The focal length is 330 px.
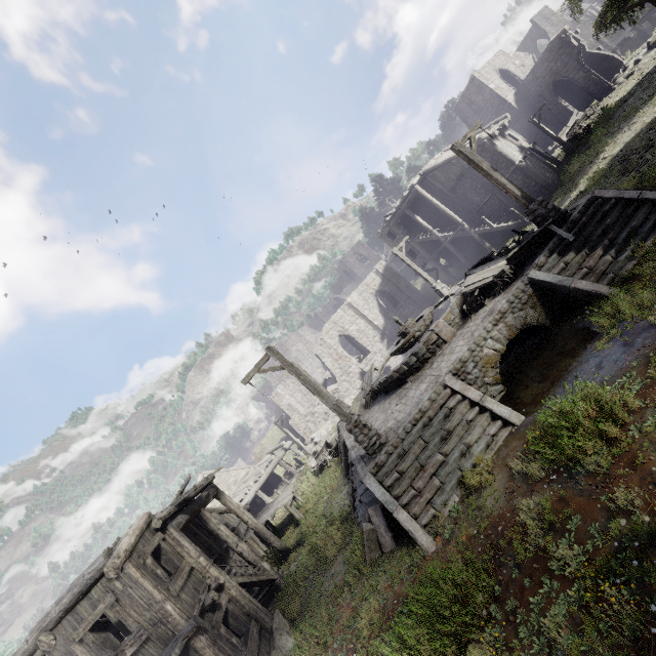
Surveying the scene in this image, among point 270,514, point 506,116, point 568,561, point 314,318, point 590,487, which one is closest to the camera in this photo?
point 568,561

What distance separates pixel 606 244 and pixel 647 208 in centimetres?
159

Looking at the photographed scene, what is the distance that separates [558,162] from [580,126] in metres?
4.79

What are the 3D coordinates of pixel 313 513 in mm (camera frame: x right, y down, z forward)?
(-780, 9712, 17219)

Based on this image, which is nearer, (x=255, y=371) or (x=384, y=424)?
(x=255, y=371)

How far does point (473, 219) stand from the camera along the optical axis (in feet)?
95.5

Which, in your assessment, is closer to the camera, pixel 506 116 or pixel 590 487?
pixel 590 487

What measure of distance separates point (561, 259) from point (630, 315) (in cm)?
345

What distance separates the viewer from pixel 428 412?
31.0ft

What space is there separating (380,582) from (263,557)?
10.7 metres

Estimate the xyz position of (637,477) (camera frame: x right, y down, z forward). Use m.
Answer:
(4.52, 2.18, 4.79)

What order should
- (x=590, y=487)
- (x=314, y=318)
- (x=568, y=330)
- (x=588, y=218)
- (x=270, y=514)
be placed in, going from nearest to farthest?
(x=590, y=487) < (x=568, y=330) < (x=588, y=218) < (x=270, y=514) < (x=314, y=318)

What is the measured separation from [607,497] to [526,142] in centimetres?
3113

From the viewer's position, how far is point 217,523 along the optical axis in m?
13.0

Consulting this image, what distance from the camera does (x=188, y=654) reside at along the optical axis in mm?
8398

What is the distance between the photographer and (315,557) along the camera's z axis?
39.9 ft

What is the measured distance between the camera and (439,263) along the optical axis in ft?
103

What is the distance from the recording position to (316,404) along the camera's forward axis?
45125mm

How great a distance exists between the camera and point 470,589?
567cm

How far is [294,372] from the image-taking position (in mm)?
10508

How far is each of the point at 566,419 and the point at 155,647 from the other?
11.3m

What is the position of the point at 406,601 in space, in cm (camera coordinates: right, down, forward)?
(152, 528, 634)
